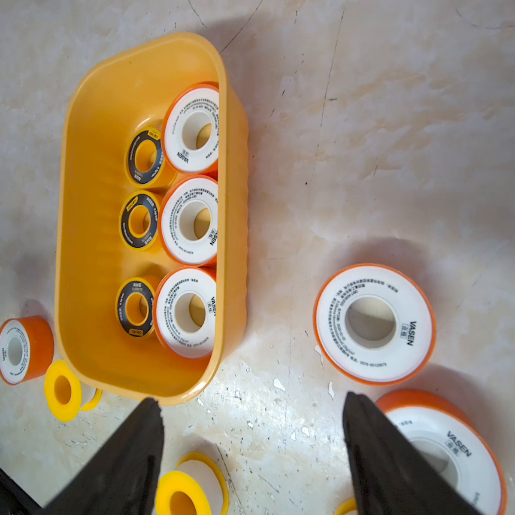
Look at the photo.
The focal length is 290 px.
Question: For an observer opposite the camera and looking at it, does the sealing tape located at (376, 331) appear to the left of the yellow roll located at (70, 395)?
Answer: Yes

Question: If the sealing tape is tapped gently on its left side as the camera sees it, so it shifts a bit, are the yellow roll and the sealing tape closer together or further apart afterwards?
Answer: Further apart

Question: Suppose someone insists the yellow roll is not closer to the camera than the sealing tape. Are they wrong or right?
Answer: Right

